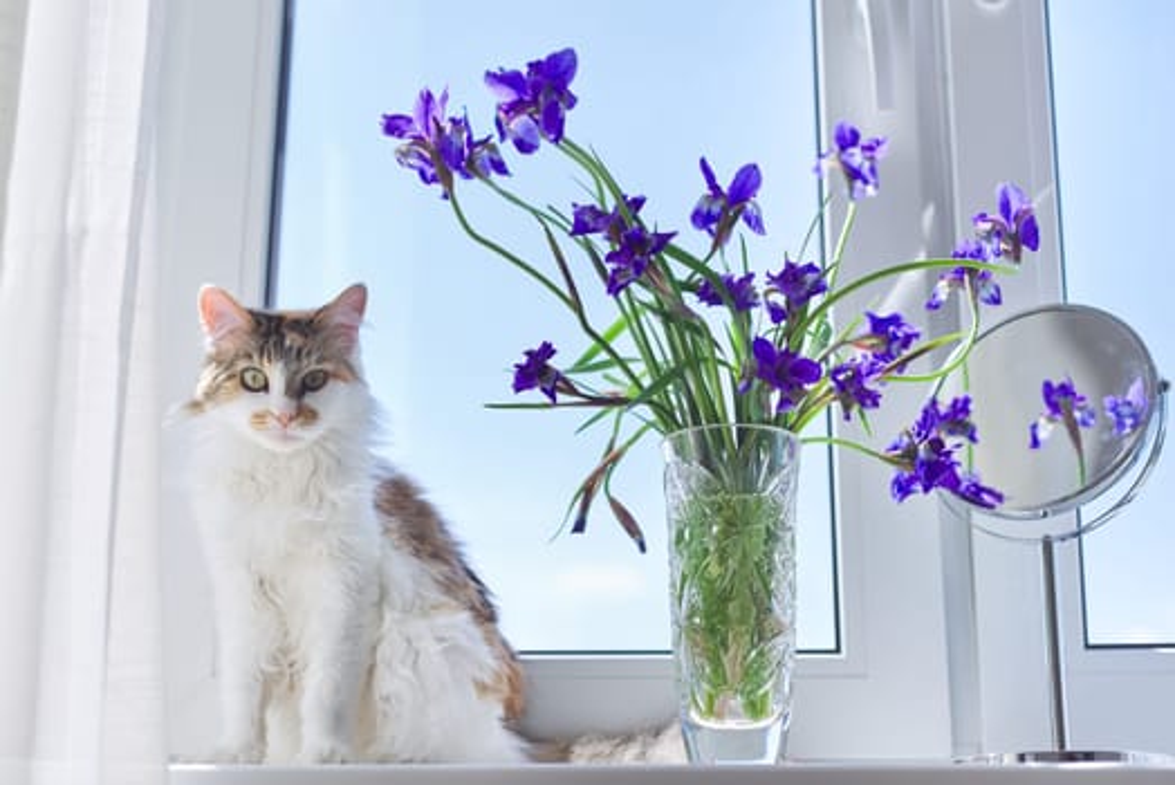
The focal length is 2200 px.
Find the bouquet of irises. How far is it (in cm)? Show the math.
Location: (711, 292)
Opposite edges: (384, 131), (967, 400)
Size in pixels = sqrt((967 - 384)**2 + (400 - 131)**2) = 642 px
Physical size ~ 50.8 cm
Distance = focal length * physical size / size in pixels = 2200 * 50.8 / 642 = 174.1 cm
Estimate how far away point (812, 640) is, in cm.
194.5
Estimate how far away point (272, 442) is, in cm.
175.5
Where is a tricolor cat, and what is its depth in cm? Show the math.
Location: (339, 568)
Opposite edges: (200, 294), (442, 761)
Size in pixels = sqrt((442 - 200)**2 + (761 - 294)**2) = 526 px
Physical size ~ 41.8 cm
Distance = focal length * physical size / size in pixels = 2200 * 41.8 / 526 = 174.8 cm
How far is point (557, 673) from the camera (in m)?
1.92
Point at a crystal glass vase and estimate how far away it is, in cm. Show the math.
Location: (732, 588)
Opposite edges: (732, 427), (736, 759)
Size in pixels = sqrt((736 - 732)**2 + (759 - 427)**2) = 332 px
Physical size ~ 25.1 cm
Distance = focal length * physical size / size in pixels = 2200 * 25.1 / 332 = 166.3 cm
